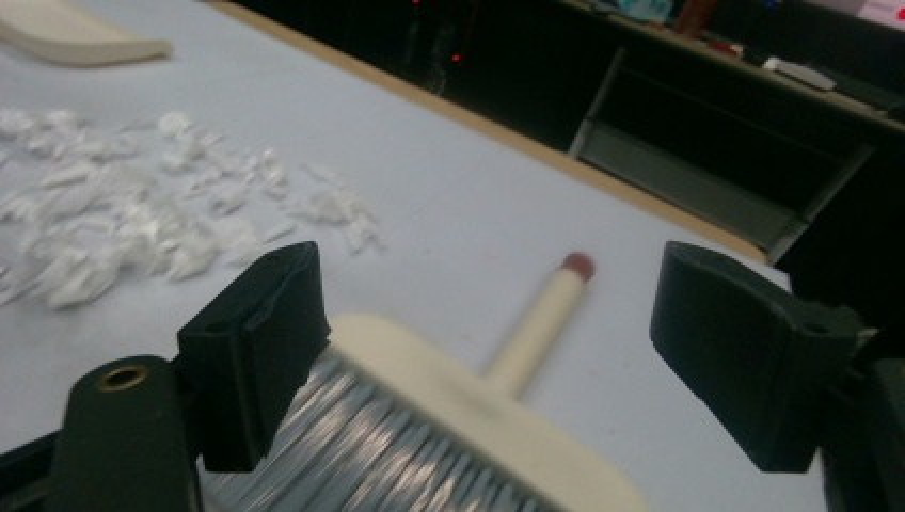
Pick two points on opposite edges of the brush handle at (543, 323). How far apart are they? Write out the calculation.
Real span ≈ 2.1 cm
Opposite edges: (526, 312), (558, 333)
Span in the image = sqrt((558 - 526)^2 + (333 - 312)^2) = 38 px
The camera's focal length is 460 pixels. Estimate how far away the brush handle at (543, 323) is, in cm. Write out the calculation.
Depth = focal length * real span / span in the image = 460 * 2.1 / 38 = 25.4 cm
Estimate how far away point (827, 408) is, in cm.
6.7
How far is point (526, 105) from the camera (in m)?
1.762
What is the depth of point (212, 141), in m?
0.335
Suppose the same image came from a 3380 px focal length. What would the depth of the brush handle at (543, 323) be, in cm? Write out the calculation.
Depth = focal length * real span / span in the image = 3380 * 2.1 / 38 = 186.8 cm
